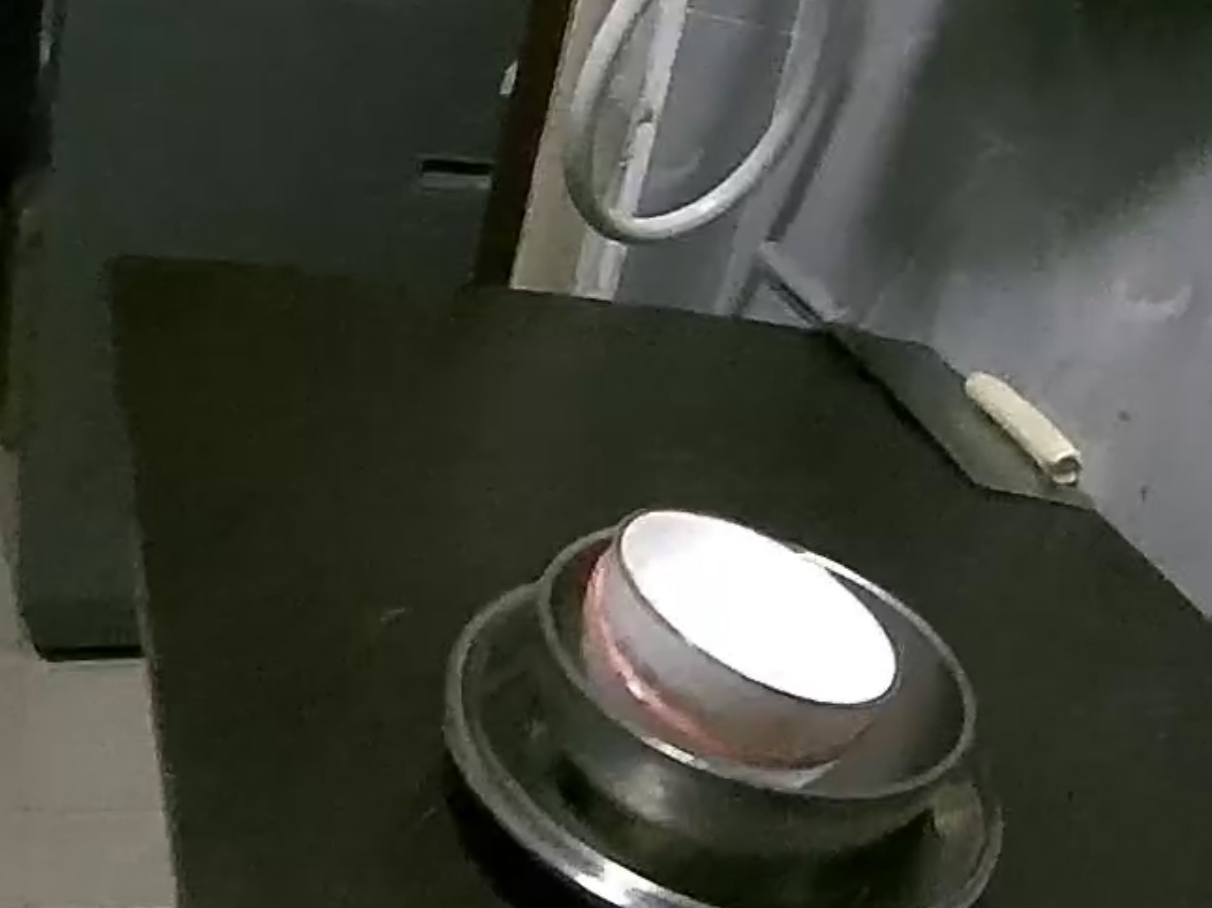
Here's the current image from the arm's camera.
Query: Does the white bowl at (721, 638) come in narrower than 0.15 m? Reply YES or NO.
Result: YES
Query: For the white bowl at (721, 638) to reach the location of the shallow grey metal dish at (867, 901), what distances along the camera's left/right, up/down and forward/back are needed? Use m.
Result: right 0.041 m, then down 0.070 m, then back 0.000 m
